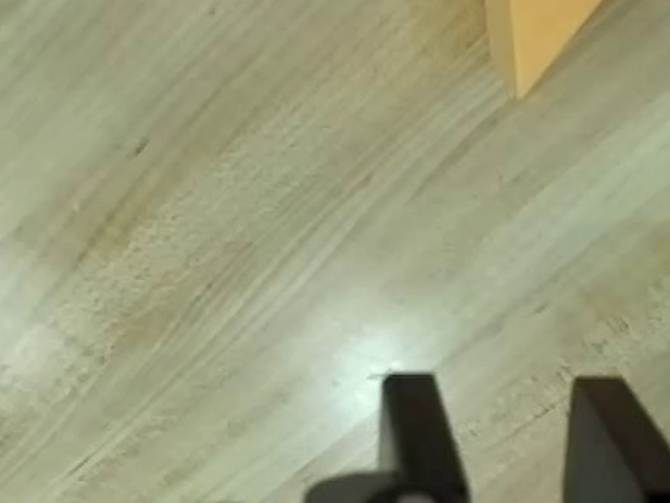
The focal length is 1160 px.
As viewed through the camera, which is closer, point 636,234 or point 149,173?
point 149,173

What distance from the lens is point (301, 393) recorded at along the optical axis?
388 millimetres

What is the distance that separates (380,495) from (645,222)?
0.263 m

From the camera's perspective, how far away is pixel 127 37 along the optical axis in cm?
33.0

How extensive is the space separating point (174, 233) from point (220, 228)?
1.4 cm

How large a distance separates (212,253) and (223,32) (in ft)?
0.229

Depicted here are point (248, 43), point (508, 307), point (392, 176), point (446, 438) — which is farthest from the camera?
point (508, 307)

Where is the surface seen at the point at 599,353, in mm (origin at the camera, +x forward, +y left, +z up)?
(392, -89, -35)

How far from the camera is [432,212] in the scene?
36.3 centimetres

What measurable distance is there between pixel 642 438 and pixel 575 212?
22.7cm

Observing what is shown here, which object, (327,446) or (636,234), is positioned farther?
(327,446)

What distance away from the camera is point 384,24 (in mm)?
335

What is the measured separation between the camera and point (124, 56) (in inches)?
13.11

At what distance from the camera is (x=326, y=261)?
367 mm

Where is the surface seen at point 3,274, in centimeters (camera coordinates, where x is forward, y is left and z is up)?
(36.0, 10.3, -0.7)

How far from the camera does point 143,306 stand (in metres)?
0.368

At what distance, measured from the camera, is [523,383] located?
1.295 feet

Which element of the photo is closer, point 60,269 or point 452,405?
point 60,269

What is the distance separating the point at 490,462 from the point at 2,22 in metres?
0.219

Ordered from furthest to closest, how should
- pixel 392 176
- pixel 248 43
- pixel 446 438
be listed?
1. pixel 392 176
2. pixel 248 43
3. pixel 446 438

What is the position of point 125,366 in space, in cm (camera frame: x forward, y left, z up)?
(37.8, 6.9, -3.8)

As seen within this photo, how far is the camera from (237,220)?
358 millimetres

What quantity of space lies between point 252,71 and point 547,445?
0.170 metres
